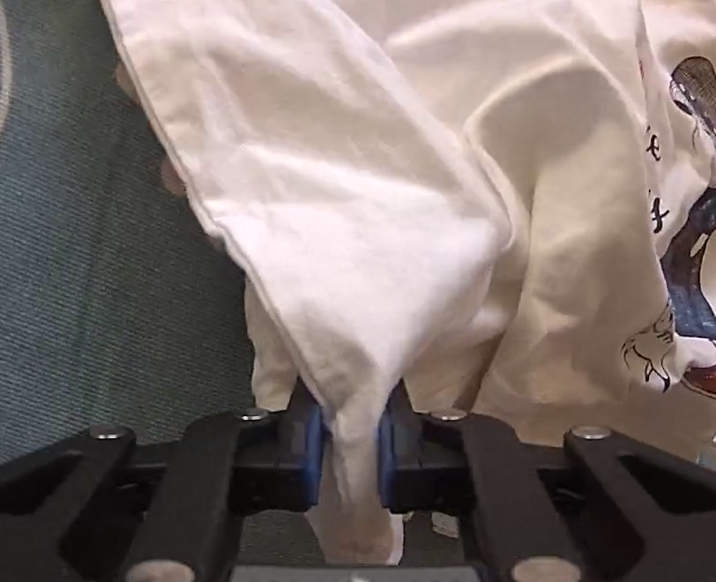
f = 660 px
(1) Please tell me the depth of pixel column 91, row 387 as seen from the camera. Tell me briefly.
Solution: That's 197 mm.
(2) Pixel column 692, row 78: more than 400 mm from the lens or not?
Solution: No.
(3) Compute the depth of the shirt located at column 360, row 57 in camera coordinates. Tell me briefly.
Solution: 177 mm or so.
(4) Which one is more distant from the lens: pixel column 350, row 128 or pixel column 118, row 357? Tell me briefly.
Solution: pixel column 118, row 357
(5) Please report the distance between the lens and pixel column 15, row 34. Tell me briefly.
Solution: Its depth is about 178 mm.
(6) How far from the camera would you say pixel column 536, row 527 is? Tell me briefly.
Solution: 72 mm or so.
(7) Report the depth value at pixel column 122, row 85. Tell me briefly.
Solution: Estimated at 198 mm.
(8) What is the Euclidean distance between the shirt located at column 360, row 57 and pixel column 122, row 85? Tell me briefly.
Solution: Close to 81 mm.
